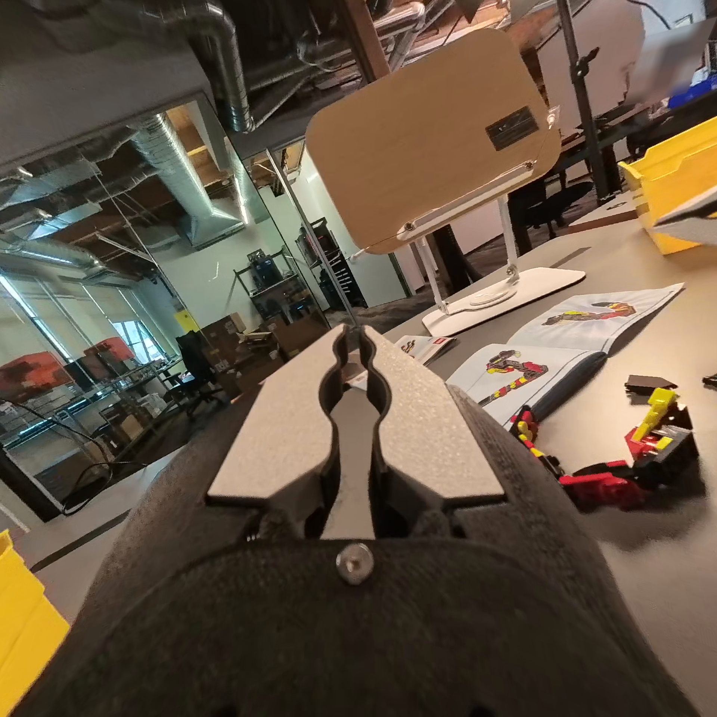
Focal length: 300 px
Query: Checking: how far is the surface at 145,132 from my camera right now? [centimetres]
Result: 296.1 centimetres or so.
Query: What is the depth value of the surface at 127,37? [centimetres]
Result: Estimated at 203.3 centimetres.
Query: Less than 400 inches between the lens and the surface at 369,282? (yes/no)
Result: Yes.
